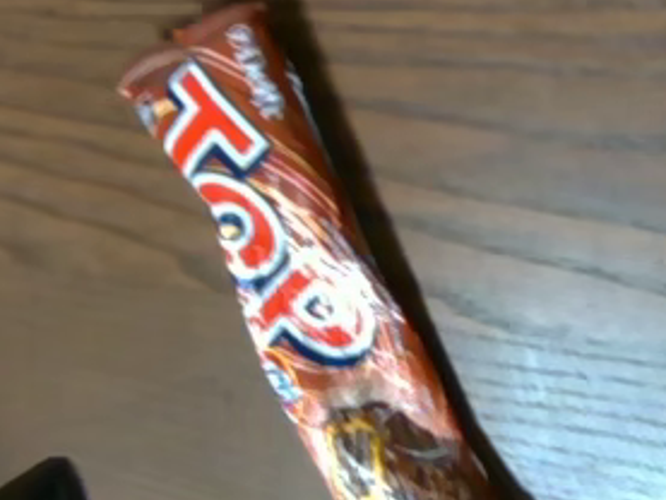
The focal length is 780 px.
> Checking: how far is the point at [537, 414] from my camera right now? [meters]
0.208
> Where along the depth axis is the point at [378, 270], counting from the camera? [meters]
0.220
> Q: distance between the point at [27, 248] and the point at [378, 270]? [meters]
0.143
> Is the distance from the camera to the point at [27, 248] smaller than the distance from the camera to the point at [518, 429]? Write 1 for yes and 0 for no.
0
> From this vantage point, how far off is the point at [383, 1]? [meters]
0.198
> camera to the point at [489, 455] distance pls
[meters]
0.220
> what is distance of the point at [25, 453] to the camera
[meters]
0.330
